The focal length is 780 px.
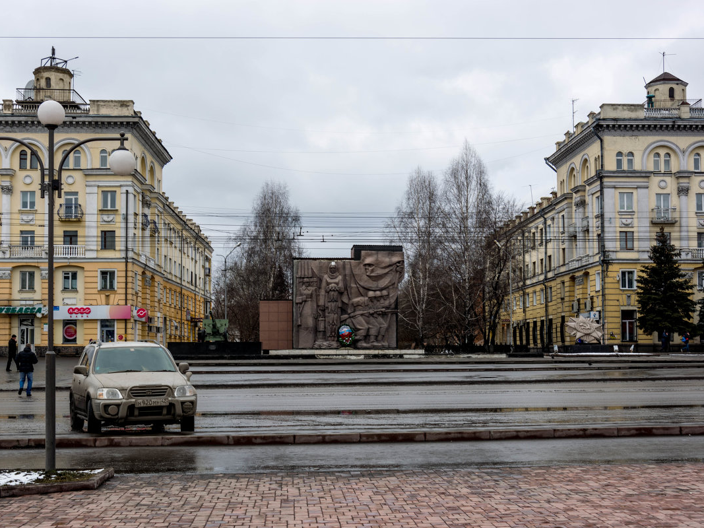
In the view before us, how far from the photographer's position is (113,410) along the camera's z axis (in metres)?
13.6

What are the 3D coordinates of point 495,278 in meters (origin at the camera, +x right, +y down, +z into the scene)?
(10.87, 1.08, 59.54)

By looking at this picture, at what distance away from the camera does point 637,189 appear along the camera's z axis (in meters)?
65.9

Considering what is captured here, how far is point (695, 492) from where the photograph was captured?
8.11m

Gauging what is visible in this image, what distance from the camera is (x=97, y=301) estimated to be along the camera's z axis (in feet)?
198

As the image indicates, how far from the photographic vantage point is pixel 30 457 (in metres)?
11.2

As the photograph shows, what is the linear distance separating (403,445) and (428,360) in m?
33.0

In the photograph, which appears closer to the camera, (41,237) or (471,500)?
(471,500)

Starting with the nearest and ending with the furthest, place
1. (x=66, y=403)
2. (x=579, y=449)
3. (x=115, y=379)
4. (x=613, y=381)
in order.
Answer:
(x=579, y=449) → (x=115, y=379) → (x=66, y=403) → (x=613, y=381)

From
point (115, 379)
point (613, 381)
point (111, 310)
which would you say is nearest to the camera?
point (115, 379)

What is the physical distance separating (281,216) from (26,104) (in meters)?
23.7

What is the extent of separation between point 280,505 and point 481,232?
5292cm

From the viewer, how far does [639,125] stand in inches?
2564

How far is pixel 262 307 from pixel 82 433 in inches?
1376

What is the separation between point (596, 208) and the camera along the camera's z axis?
6751 centimetres

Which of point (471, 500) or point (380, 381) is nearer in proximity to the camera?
point (471, 500)

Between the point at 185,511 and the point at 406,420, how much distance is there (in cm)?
859

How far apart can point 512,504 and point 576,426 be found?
20.5 ft

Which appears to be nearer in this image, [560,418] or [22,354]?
[560,418]

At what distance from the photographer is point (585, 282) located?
2771 inches

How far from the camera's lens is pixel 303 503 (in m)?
7.77

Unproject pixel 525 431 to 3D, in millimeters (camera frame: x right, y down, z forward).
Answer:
(2853, 2761, 12900)

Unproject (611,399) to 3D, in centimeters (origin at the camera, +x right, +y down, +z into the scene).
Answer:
(673, 351, 2032)
